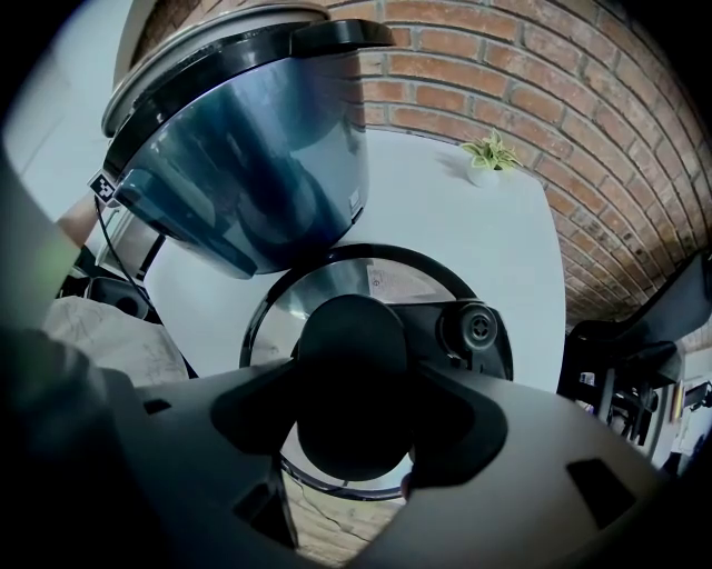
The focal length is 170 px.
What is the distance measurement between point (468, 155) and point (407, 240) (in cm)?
29.1

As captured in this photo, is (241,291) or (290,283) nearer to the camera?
(290,283)

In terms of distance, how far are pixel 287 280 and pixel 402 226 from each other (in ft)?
0.490

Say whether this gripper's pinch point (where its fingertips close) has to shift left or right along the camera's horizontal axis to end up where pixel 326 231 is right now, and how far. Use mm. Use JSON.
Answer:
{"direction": "left", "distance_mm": 22}

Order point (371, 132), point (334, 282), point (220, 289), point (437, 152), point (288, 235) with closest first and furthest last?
point (288, 235) → point (334, 282) → point (220, 289) → point (437, 152) → point (371, 132)

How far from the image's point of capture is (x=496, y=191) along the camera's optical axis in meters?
0.221

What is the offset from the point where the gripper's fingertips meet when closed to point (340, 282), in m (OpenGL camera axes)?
(-0.007, 0.050, -0.052)

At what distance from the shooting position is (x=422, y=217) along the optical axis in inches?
8.11

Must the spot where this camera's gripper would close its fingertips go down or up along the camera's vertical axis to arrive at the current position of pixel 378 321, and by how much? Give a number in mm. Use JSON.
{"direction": "up", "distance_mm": 28}

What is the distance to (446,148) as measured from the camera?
280 mm

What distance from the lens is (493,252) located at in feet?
0.577

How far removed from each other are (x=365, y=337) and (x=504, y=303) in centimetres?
16.7

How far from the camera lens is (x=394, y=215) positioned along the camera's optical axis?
0.693 feet

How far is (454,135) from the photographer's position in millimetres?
268

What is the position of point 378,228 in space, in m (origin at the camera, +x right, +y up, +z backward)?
(0.028, 0.063, -0.204)

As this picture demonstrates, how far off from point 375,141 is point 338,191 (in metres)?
0.278

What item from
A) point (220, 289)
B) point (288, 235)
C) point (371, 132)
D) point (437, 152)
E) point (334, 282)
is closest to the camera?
point (288, 235)

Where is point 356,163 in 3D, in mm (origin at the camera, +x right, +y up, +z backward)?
(1, 104, -135)

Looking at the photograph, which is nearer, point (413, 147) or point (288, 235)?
point (288, 235)

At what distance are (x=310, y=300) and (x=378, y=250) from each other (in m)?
0.082

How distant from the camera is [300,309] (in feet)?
0.503

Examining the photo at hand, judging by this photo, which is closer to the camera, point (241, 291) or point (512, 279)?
point (512, 279)

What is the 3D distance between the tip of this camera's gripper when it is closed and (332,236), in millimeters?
121

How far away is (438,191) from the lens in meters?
0.225

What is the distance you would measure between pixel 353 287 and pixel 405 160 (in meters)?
0.266

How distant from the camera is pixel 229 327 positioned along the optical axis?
0.189 meters

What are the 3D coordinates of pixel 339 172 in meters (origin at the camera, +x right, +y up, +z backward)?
(-0.013, 0.087, -0.124)
